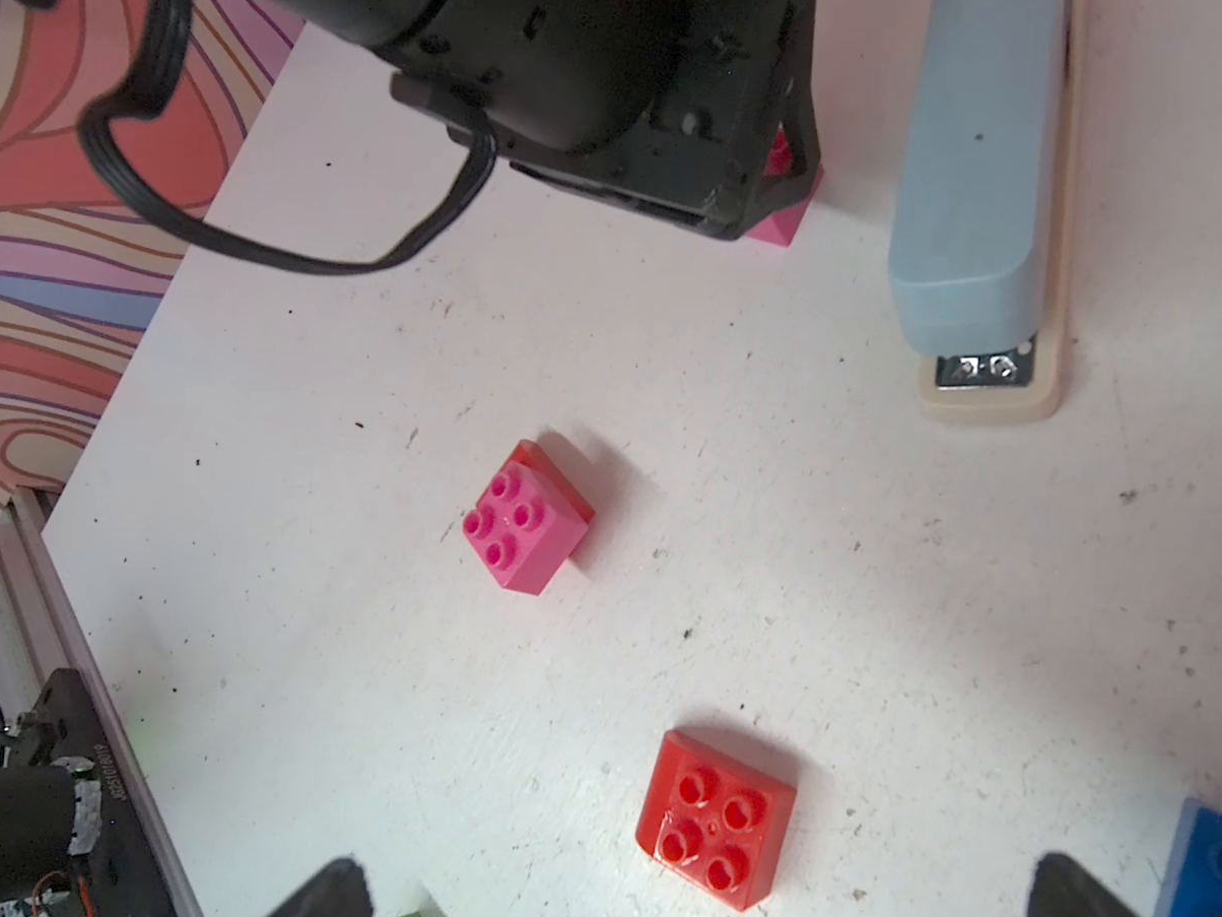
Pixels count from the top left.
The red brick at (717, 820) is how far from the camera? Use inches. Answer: 8.0
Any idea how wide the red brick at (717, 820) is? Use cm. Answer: 4.5
